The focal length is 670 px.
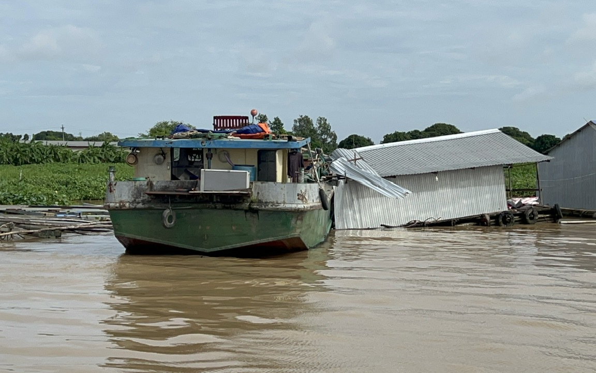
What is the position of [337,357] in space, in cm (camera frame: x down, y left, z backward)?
(141, -32, -559)

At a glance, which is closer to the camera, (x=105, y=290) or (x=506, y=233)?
(x=105, y=290)

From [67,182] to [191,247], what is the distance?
75.2 ft

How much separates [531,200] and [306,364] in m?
19.9

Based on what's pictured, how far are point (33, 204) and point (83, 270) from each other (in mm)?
14605

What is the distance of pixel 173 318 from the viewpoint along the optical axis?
6.82 meters

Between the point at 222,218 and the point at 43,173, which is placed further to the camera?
the point at 43,173

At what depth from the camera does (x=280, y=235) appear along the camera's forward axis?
444 inches

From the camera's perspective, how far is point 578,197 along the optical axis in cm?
2548

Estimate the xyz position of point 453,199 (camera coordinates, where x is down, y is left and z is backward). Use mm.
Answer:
(405, -4768, -20688)

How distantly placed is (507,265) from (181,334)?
6.88 metres

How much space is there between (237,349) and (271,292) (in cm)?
268

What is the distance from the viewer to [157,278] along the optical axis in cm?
925

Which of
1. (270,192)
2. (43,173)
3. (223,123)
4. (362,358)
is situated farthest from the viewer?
(43,173)

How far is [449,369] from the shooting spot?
531 centimetres

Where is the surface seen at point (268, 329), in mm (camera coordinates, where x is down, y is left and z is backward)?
(1374, 286, -6477)

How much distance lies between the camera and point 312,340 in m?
6.11

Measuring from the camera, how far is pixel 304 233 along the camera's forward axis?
11.9m

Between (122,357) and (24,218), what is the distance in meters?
10.9

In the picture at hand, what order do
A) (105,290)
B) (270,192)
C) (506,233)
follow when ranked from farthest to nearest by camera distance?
1. (506,233)
2. (270,192)
3. (105,290)

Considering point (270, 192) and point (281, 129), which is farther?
point (281, 129)

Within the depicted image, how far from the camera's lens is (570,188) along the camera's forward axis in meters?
25.9

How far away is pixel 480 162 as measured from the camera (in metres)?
21.0
